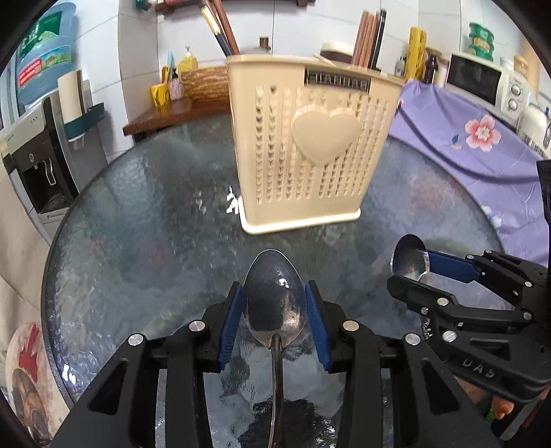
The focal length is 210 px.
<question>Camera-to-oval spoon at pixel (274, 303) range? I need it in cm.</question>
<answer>11.4</answer>
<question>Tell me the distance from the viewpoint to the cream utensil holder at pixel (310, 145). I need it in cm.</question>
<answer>14.8</answer>
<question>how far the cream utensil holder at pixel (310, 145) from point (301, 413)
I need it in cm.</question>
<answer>18.9</answer>
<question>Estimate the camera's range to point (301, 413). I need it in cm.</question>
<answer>9.8</answer>
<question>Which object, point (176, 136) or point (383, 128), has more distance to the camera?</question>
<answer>point (176, 136)</answer>
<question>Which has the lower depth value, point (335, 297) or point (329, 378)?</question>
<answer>point (329, 378)</answer>
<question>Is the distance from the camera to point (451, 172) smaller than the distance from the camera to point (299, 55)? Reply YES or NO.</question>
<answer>YES</answer>
